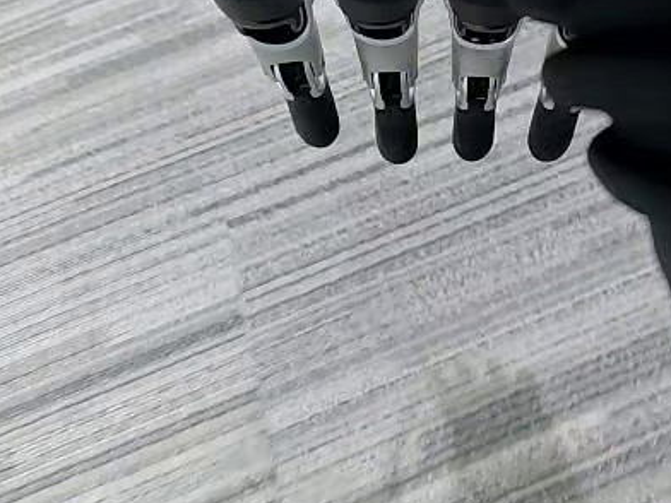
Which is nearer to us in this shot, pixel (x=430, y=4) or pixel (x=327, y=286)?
Pixel (x=327, y=286)
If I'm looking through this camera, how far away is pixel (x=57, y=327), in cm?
49.7 cm
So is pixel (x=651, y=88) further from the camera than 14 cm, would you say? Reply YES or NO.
NO
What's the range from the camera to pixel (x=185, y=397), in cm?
43.1 cm
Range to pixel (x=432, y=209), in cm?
45.2 cm
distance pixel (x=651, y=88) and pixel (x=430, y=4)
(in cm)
58.5 cm
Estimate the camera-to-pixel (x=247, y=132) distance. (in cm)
55.3 cm
